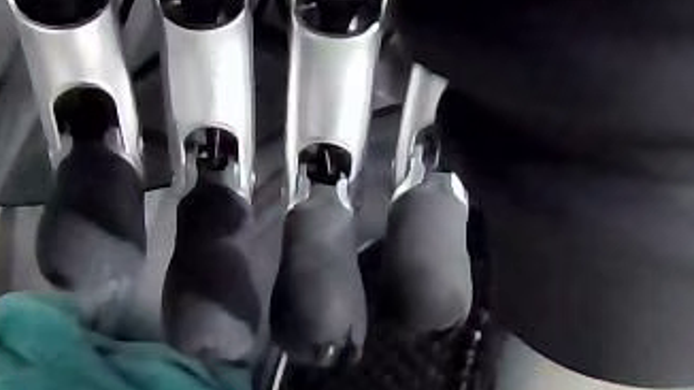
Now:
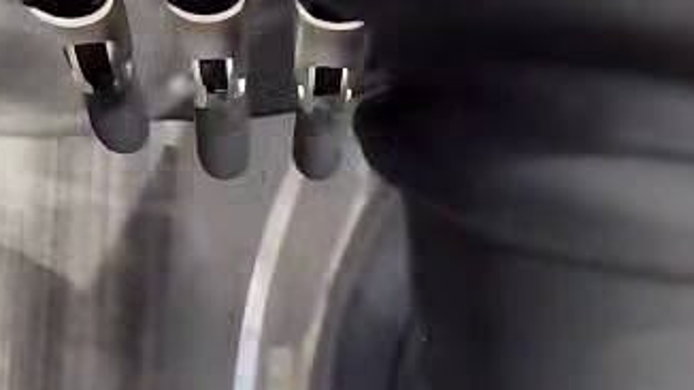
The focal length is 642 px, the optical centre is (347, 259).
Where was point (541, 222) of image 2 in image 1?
on the gripper
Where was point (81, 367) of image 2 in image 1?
out of view
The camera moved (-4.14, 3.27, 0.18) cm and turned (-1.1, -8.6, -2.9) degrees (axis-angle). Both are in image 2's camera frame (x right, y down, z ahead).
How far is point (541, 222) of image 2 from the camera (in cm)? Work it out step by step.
Same point in image 1: it moves with the camera, so can't triangulate
Depth by eye ≈ 5.7 cm
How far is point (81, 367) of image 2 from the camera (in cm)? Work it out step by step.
Same point in image 1: out of view, so can't triangulate
Depth by eye ≈ 59.1 cm
